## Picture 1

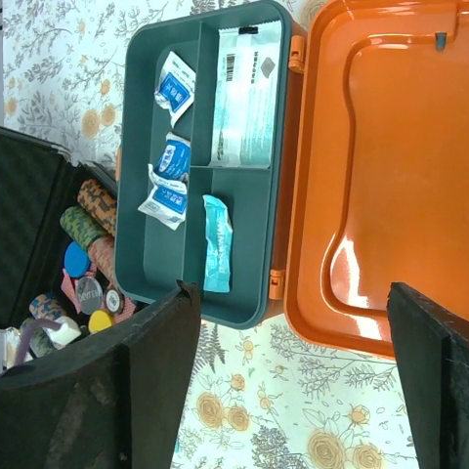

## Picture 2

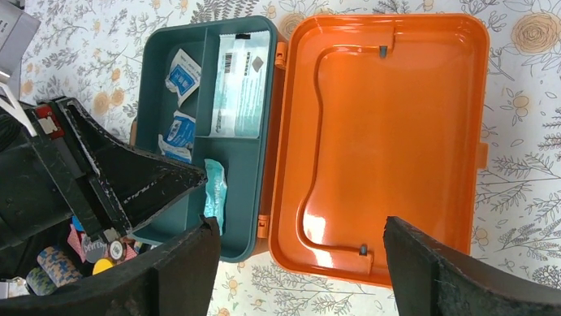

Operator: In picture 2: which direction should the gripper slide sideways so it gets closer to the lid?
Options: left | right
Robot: right
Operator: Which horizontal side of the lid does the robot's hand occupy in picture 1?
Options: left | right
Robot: left
